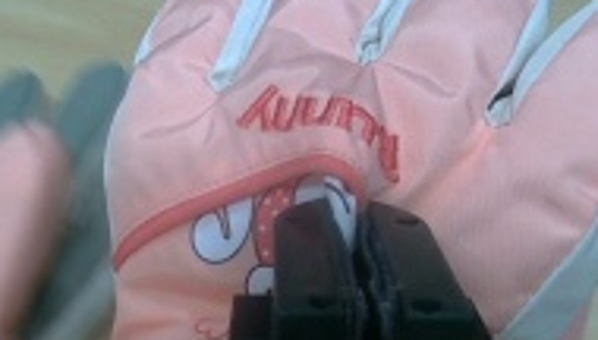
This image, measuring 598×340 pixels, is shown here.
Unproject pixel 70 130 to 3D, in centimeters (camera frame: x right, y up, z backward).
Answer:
(-7.7, 1.3, -23.1)

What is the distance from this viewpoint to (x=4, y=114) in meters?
0.253

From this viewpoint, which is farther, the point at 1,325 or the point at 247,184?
the point at 1,325

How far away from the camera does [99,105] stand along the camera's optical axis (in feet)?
0.780

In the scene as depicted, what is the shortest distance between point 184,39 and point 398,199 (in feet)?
0.224

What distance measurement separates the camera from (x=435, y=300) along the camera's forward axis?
7.8 cm

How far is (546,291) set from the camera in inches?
4.50

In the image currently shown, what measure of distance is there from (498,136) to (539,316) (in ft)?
0.106

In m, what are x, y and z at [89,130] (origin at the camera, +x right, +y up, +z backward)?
(-0.071, 0.013, -0.232)

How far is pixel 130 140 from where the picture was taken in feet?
0.480

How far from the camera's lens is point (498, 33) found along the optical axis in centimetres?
14.0

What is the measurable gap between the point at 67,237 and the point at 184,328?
9.6cm

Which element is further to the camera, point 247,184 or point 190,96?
point 190,96

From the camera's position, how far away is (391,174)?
12.4 centimetres

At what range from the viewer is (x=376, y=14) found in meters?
0.154

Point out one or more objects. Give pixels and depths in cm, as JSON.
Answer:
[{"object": "pink glove", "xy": [426, 121], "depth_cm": 12.7}]

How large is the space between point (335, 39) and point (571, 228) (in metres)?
0.064

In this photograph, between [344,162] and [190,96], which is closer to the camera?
[344,162]
